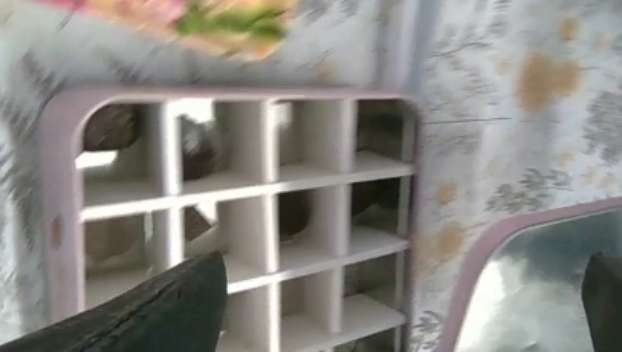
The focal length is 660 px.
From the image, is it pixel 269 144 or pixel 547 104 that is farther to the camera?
pixel 547 104

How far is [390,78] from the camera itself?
1.363 feet

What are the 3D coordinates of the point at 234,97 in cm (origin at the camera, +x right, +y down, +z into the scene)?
(-3.4, -3.6, 31.5)

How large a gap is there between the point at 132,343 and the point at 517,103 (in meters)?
0.43

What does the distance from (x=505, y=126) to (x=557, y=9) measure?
10.3cm

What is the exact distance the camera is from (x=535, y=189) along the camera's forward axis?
51.7 cm

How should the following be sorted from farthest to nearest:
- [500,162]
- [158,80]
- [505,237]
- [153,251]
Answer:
[500,162] > [158,80] > [153,251] > [505,237]

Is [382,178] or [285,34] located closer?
[285,34]

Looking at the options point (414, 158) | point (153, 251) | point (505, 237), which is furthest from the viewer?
point (414, 158)

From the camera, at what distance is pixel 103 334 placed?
3.93 inches

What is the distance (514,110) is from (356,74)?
0.498 feet

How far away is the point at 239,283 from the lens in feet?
1.08

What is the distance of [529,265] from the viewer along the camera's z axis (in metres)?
0.27

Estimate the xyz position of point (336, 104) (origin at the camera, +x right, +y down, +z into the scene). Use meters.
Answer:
(0.015, -0.037, 0.349)

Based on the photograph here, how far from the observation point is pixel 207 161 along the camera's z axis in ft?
1.15

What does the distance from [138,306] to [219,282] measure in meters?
0.04

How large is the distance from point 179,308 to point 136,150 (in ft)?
0.67

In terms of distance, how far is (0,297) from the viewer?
0.32 metres

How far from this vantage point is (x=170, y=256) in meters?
0.30

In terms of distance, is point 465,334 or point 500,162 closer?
point 465,334

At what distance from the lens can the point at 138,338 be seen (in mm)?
106

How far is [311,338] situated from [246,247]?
0.07 meters

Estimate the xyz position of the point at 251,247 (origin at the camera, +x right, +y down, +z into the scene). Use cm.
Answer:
(-2.9, 3.6, 33.9)
